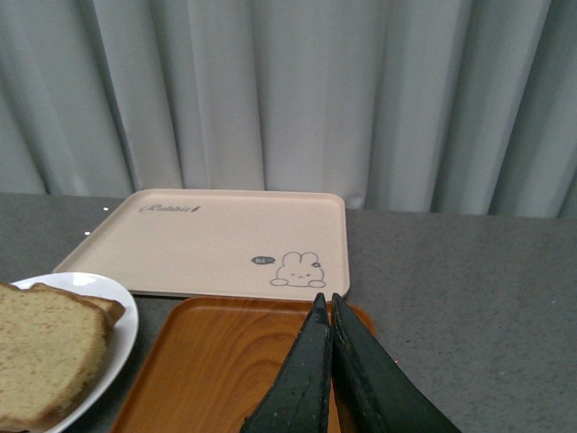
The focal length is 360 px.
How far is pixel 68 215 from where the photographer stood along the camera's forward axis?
0.61 meters

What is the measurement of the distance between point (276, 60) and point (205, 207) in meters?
0.26

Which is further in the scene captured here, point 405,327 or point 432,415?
point 405,327

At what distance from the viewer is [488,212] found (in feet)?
2.13

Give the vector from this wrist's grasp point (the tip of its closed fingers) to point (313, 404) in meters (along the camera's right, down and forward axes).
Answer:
(-0.004, 0.009, -0.038)

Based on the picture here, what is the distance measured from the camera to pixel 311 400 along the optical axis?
0.06 m

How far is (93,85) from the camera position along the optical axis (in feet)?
1.83

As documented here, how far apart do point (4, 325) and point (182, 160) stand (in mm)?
381

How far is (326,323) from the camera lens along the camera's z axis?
0.09 m

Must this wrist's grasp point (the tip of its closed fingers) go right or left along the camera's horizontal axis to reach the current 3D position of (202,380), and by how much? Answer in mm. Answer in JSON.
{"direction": "left", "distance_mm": 89}

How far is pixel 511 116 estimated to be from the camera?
52.2 cm

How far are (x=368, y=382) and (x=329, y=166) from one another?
54.5 cm

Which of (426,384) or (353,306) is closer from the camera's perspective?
(426,384)

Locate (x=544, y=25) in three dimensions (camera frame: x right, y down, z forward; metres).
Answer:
(0.344, -0.263, 0.479)

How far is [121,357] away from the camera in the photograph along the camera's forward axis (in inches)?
12.70

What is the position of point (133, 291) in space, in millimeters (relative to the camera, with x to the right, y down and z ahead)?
(-190, 87, 436)

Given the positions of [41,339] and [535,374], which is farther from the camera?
[535,374]

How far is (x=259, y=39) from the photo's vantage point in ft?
1.67

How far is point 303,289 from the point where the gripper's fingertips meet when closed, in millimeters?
350

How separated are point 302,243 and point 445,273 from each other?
198 millimetres

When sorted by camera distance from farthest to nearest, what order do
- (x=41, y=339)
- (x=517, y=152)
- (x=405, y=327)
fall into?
(x=517, y=152) → (x=405, y=327) → (x=41, y=339)

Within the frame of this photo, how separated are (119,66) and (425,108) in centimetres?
45.8

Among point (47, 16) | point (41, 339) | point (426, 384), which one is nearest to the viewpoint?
point (41, 339)

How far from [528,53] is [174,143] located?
541 millimetres

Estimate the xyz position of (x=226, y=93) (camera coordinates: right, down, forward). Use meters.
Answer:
(-0.094, -0.192, 0.539)

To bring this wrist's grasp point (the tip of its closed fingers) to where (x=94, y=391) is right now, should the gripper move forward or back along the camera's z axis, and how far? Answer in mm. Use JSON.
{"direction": "forward", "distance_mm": 192}

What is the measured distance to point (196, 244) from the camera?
1.726 ft
